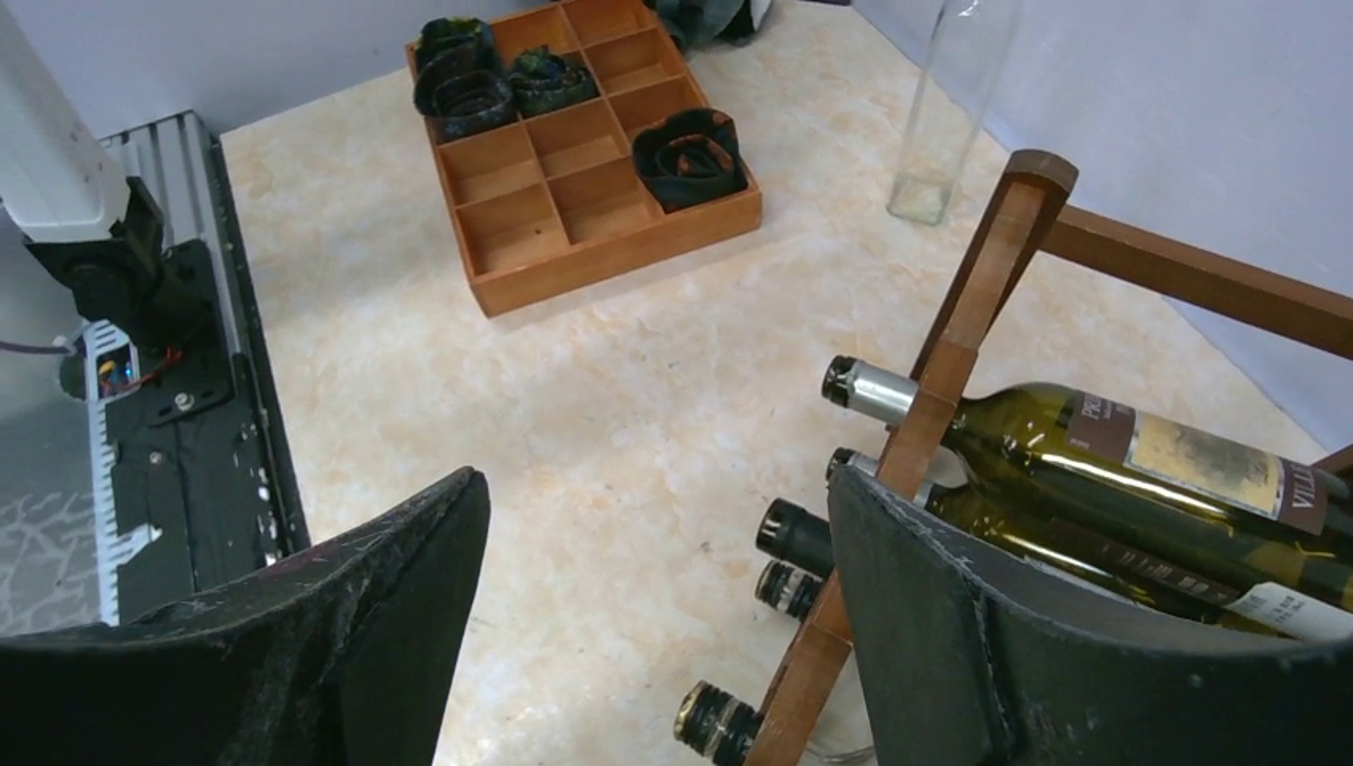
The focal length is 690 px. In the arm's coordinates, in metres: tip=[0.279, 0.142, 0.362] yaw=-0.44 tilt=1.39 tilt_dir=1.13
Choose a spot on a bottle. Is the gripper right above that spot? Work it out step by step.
Bottle: pixel (1181, 509)
Spot straight below the gripper: (685, 686)
Error right in the image ≈ 0.224 m
Error up in the image ≈ 0.046 m
Image right, in the arm's axes = (cos(yaw), sin(yaw)) = (cos(-0.44), sin(-0.44)) = (0.905, -0.426)
Image up, in the arm's axes = (-sin(yaw), cos(yaw)) = (0.426, 0.905)
Move = error right × image right + error up × image up = 0.224 × (0.905, -0.426) + 0.046 × (0.426, 0.905) = (0.222, -0.054) m
Goal = tip + move = (0.279, 0.142) + (0.222, -0.054) = (0.501, 0.088) m
Length of the move = √(0.222² + (-0.054)²) = 0.228 m
Lined up (within 0.02 m)? 0.228 ≥ 0.02, so no
